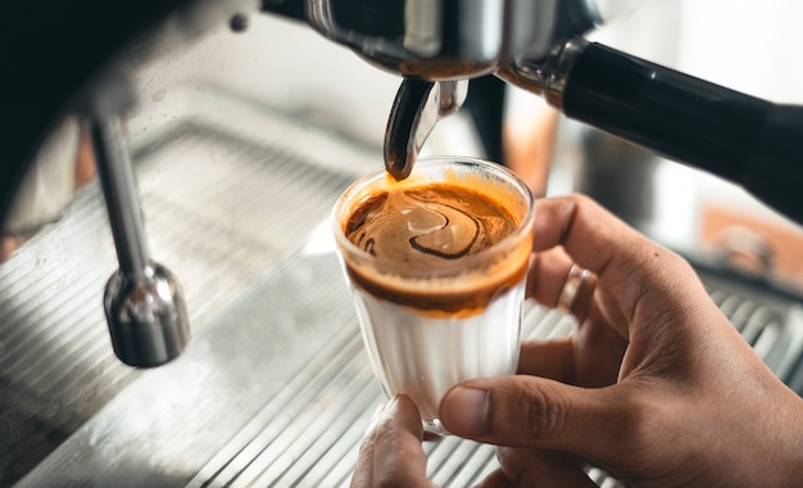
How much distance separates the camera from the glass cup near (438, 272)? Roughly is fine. about 47 cm
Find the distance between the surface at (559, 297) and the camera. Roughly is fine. about 60 cm
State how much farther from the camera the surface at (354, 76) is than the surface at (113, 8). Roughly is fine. about 23 cm
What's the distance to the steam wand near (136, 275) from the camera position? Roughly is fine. about 48 cm
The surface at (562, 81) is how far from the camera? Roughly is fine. about 45 cm
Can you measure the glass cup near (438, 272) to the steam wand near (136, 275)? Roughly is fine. about 10 cm
